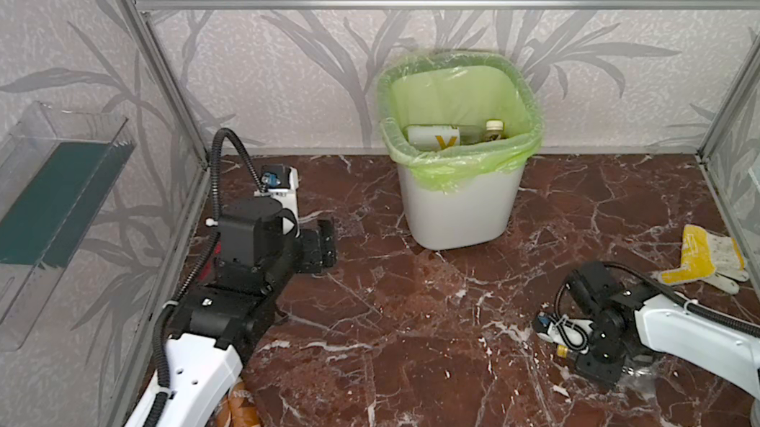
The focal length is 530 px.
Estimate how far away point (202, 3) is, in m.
0.985
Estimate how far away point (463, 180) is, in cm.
84.6
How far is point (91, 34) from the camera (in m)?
0.893
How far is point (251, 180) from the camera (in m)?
1.195
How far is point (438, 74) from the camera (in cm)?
98.9
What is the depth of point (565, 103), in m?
1.192
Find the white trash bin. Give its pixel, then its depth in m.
(434, 219), 0.977 m
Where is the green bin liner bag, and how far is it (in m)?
(468, 91), 1.008 m
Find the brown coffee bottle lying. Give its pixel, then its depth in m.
(242, 419), 0.807 m
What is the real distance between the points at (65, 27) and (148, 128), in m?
0.270
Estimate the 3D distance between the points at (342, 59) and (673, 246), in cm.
78.2
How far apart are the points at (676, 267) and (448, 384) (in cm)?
50.4
